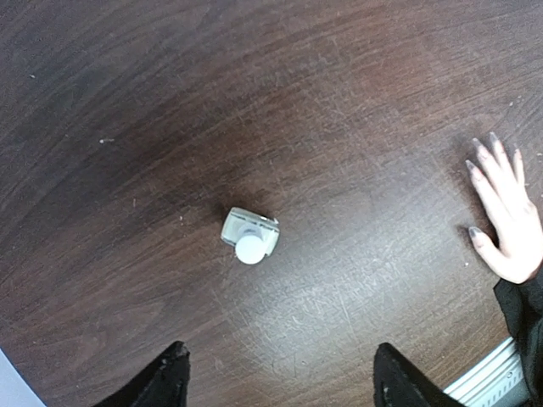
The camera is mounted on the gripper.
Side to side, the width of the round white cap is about 15 millimeters.
